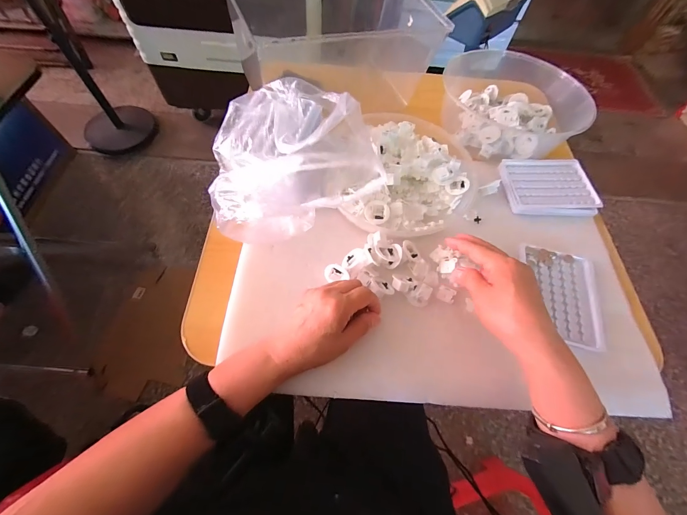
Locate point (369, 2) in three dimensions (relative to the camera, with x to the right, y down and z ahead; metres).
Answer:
(0.047, -0.455, 0.538)

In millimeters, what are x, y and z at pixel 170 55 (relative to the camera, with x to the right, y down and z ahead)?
(-652, -761, 1136)

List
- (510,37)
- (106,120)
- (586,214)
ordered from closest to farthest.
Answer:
(586,214)
(106,120)
(510,37)

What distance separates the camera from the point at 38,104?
4.534ft

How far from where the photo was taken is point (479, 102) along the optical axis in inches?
22.04

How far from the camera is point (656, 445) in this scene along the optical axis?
38.24 inches

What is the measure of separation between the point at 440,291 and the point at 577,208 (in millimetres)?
263

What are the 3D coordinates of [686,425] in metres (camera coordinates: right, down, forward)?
(1.124, 0.552, 0.989)

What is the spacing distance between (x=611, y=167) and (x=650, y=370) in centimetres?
118.3

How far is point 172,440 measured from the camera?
0.847 ft

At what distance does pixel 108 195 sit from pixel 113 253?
0.276 metres

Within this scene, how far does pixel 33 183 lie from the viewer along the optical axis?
1.136 metres

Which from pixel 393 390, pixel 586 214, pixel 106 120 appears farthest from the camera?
pixel 106 120

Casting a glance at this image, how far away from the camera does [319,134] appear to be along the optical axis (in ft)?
1.031

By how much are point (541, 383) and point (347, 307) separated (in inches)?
7.25

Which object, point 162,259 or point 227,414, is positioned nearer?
point 227,414

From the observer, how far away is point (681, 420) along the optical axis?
99.6 centimetres

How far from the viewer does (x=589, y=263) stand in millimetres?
410

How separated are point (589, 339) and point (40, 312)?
4.926 ft

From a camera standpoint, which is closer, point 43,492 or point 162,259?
point 43,492

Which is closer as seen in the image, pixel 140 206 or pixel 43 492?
pixel 43 492

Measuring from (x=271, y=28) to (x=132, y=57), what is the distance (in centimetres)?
163.8

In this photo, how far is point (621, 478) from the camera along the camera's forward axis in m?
0.229
